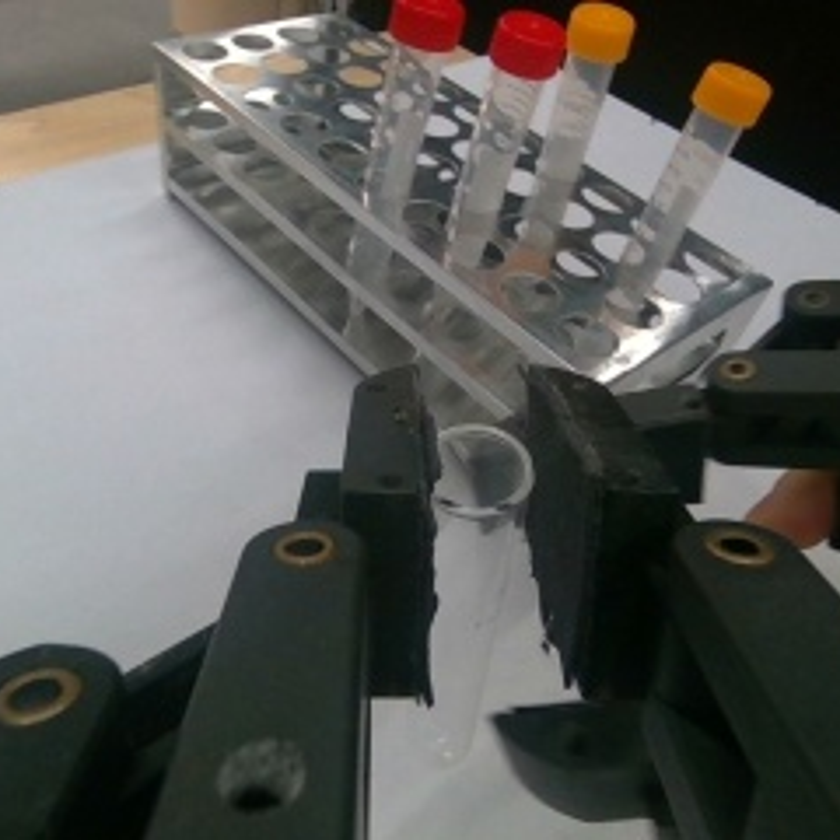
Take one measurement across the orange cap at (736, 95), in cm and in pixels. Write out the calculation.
True size ≈ 2.0 cm
Edge pixels: (701, 78), (761, 108)
Apparent size = √((761 - 701)² + (108 - 78)²) = 67 px
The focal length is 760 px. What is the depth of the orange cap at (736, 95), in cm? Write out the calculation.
Distance from the camera = focal length · true size / apparent size = 760 · 2.0 / 67 = 22.7 cm
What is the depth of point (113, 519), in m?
0.242
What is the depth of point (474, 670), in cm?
13.2
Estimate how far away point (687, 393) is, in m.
0.134
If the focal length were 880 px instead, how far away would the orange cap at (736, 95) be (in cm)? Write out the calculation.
Distance from the camera = focal length · true size / apparent size = 880 · 2.0 / 67 = 26.3 cm
